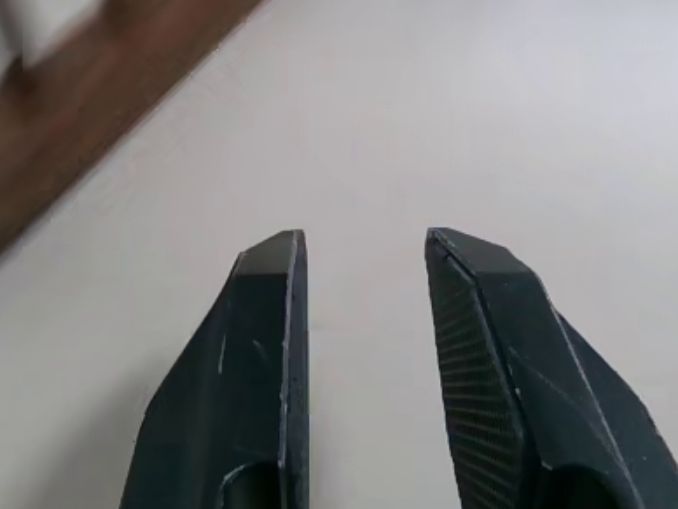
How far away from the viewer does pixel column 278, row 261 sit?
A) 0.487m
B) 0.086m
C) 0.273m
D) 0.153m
B

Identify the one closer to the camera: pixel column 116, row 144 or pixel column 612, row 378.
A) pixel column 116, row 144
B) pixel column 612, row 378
B

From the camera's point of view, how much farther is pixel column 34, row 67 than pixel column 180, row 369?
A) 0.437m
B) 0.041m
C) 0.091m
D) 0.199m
C

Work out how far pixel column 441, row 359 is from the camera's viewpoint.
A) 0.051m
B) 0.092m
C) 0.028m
B

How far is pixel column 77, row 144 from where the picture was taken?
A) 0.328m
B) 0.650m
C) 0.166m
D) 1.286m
C

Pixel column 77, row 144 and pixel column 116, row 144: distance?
0.014m

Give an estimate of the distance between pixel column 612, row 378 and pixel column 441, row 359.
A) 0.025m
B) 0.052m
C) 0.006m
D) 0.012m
A

